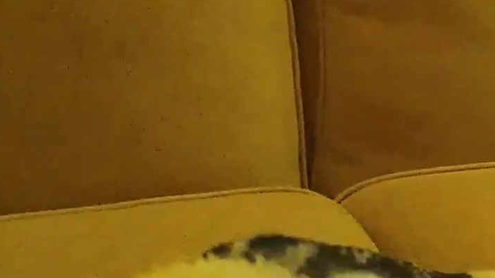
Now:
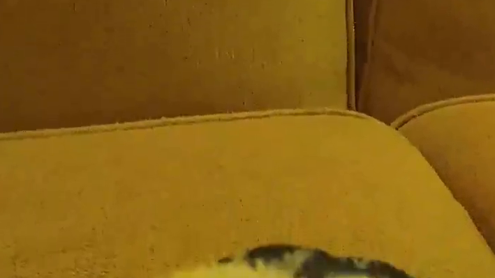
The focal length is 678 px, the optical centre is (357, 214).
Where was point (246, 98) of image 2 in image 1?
[209, 182]
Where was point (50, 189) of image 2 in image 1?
[46, 259]
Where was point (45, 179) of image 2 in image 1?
[41, 251]
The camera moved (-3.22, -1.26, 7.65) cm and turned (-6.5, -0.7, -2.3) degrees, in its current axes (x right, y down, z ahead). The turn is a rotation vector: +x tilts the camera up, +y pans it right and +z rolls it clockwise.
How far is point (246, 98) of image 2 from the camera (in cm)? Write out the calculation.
Match in image 1: (209, 182)
Lens distortion: small
Without the rotation = (209, 182) rotated by (6.5, 0.7, 2.3) degrees = (219, 99)
Parallax in x = 219 - 246 = -27 px
Pixels from centre = 219 - 357 = -138 px
Depth = (focal length × move right - pixels from centre × move ahead) / parallax = (678 × (-3.22) - (-138) × 7.65) / (-27) = (-2183.16 - (-1055.7)) / (-27) = -1127.46 / (-27) = 41.8 cm
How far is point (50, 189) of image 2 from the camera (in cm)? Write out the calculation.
Match in image 1: (46, 259)
Lens distortion: too large to triangulate
Depth by eye ≈ 29.5 cm
